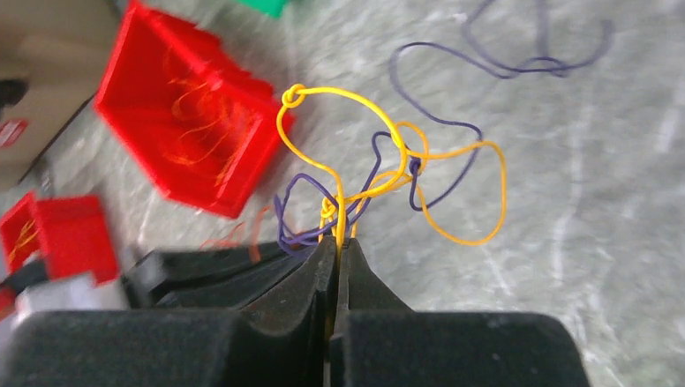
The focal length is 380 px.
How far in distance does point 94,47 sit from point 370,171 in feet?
1.153

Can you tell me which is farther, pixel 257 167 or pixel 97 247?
pixel 97 247

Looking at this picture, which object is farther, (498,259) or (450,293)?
(450,293)

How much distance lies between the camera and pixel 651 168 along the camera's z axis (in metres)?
0.224

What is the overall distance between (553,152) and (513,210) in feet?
0.154

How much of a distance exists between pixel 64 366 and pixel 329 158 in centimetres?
31.4

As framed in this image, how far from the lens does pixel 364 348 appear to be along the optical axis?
1.22 inches

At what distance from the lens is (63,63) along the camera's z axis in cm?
43.1

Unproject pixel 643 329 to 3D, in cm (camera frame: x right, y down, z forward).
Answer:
(19.0, 8.6, 23.3)

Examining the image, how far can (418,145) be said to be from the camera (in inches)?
11.75

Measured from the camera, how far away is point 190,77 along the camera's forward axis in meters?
0.417

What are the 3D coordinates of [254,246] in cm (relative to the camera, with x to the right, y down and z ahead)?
(-5.6, 3.4, 24.7)

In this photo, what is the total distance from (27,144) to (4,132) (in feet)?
0.159

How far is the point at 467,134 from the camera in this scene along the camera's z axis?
0.279 m

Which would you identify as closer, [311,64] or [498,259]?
[498,259]

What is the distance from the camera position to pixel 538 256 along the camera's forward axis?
260 mm

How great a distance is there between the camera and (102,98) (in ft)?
1.242

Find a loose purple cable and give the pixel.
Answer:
(521, 55)
